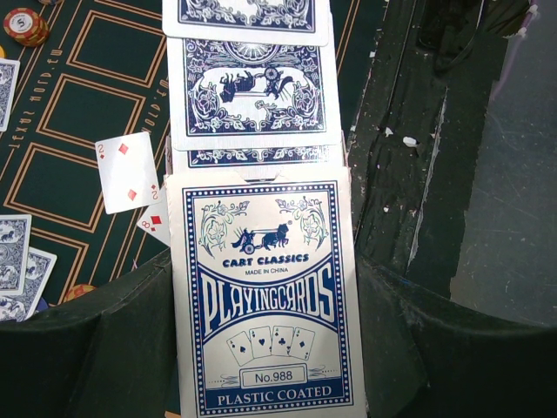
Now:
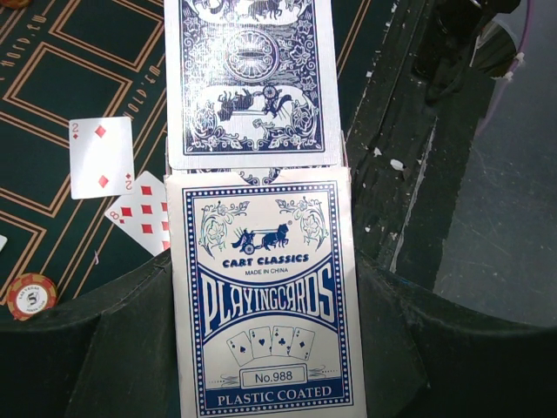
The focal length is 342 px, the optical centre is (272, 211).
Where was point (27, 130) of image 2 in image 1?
[60, 156]
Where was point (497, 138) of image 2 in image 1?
[514, 100]
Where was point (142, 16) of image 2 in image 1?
[147, 33]
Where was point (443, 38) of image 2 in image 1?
[446, 5]
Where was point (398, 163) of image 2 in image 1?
[410, 140]
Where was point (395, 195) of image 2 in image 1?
[411, 172]
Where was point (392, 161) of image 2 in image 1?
[405, 139]
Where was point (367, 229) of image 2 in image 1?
[386, 209]
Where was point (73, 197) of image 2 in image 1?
[107, 212]
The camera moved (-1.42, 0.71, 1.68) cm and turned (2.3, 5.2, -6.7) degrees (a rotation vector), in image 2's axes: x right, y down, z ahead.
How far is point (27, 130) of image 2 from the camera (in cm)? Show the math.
Same point in image 1: (60, 156)
Lens distortion: small
Corrected for the turn = (60, 156) rotated by (-2.3, -5.2, 6.7) degrees = (24, 139)
Shift in y = 139 - 130 = 9 px, too small to triangulate
Estimated depth ≈ 35.4 cm
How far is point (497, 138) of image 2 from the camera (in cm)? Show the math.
Same point in image 1: (514, 100)
Lens distortion: small
Corrected for the turn = (514, 100) rotated by (-2.3, -5.2, 6.7) degrees = (478, 146)
Shift in x = 478 - 497 = -19 px
Pixels from centre = 478 - 272 = 206 px
Depth = (focal length · move right - pixels from centre · move ahead) / shift = (342 · (-1.42) - 206 · 1.68) / (-19) = (-485.64 - 346.08) / (-19) = -831.72 / (-19) = 43.8 cm
